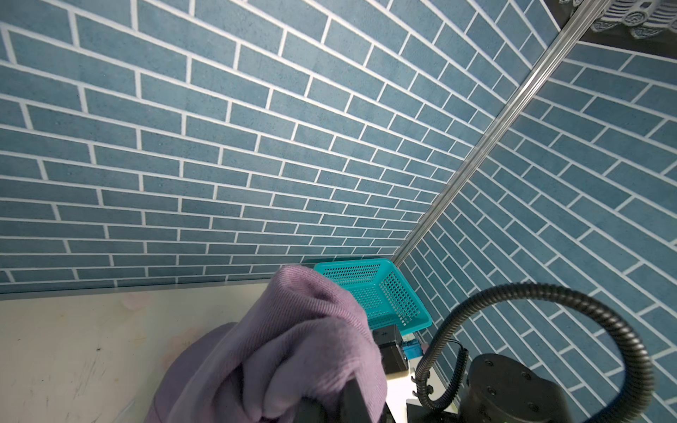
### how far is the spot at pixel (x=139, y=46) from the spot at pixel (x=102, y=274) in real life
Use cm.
about 46.2 centimetres

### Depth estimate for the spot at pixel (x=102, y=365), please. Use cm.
about 45.4 centimetres

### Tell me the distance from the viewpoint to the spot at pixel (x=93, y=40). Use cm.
about 30.3 centimetres

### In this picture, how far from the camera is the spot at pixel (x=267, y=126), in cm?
about 45.6 centimetres

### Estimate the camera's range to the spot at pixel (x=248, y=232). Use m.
about 0.618 metres

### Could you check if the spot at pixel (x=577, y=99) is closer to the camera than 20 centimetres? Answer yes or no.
no

